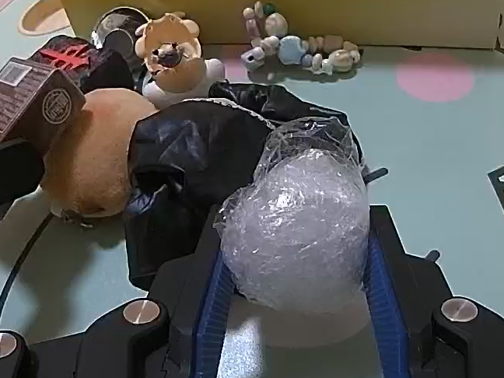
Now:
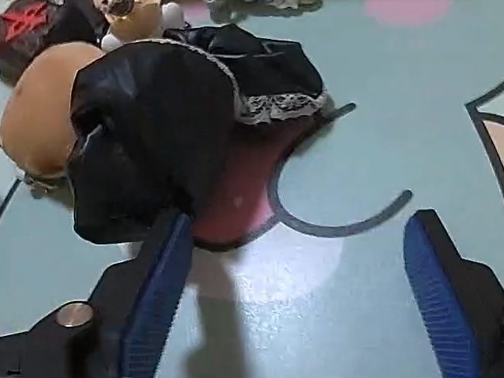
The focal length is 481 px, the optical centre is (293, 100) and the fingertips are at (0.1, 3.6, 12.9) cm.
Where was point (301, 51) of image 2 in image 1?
[345, 121]
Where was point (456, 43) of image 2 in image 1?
[481, 117]
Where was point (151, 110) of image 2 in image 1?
[216, 173]
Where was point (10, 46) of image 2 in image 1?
[51, 82]
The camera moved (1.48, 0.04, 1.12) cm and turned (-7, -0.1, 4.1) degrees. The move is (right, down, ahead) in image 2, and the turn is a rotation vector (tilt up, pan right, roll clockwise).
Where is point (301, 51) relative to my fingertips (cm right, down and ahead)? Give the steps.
Same point in image 1: (345, 121)
Lens distortion: small
Without the rotation = (345, 121) rotated by (7, 0.1, -4.1) degrees = (345, 58)
Parallax in x = 345 - 301 = 44 px
Pixels from centre = 345 - 293 = 52 px
Depth = (focal length · move right - pixels from centre · move ahead) / parallax = (481 · 1.48 - 52 · 1.12) / 44 = (711.88 - 58.24) / 44 = 653.64 / 44 = 14.9 cm
Right of the camera = (x - centre x) · depth / focal length = (301 - 293) · 14.9 / 481 = 0.2 cm
Down from the camera = (y - centre y) · depth / focal length = (51 - 100) · 14.9 / 481 = -1.5 cm
From the fingertips = (right, down, depth) - fingertips = (0.2, -1.5, 14.9) - (0.1, 3.6, 12.9) = (0.1, -5.1, 2.0) cm
Between the fingers? no
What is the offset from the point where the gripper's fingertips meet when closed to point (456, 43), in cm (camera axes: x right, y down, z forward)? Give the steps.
Same point in image 1: (481, 117)
Lens distortion: too large to triangulate
Depth ≈ 17.3 cm
Right of the camera ≈ 6.2 cm
Down from the camera ≈ -2.1 cm
From the fingertips = (right, down, depth) - fingertips = (6.2, -2.1, 17.3) - (0.1, 3.6, 12.9) = (6.1, -5.7, 4.4) cm
Between the fingers? no
